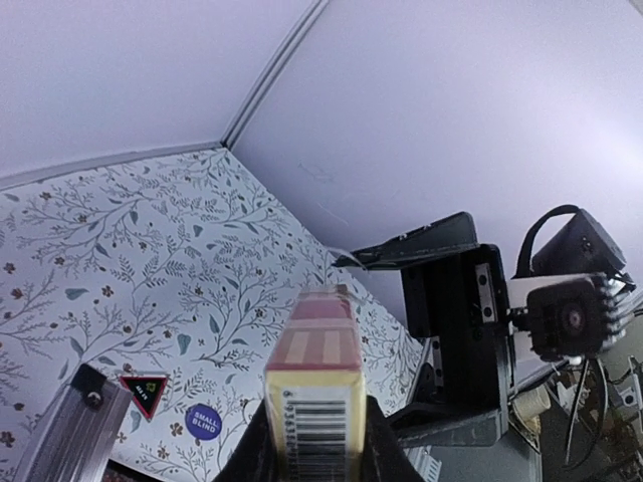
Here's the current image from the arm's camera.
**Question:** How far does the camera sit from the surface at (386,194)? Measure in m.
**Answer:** In camera coordinates, the surface at (386,194) has a depth of 0.768 meters.

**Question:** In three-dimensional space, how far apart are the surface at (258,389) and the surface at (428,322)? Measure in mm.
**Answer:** The distance from the surface at (258,389) to the surface at (428,322) is 319 millimeters.

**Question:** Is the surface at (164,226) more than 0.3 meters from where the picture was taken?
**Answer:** Yes

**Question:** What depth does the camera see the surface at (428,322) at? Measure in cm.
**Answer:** The depth of the surface at (428,322) is 21.2 centimeters.

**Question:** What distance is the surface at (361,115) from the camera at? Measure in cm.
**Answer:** The z-distance from the camera to the surface at (361,115) is 73.9 centimeters.

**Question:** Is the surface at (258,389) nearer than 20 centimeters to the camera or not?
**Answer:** No

